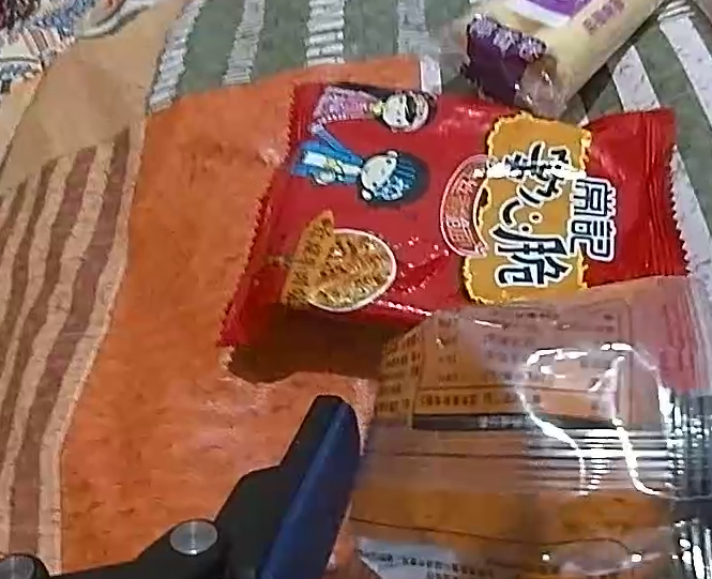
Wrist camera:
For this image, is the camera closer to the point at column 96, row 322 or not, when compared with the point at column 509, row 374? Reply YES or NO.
NO
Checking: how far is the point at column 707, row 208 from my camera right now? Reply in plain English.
That's 15.7 centimeters.
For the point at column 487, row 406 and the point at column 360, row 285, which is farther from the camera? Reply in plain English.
The point at column 360, row 285 sits farther back.
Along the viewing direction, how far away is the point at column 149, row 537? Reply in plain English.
15.5 centimeters from the camera.
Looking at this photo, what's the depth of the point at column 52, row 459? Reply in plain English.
18.0 centimeters.
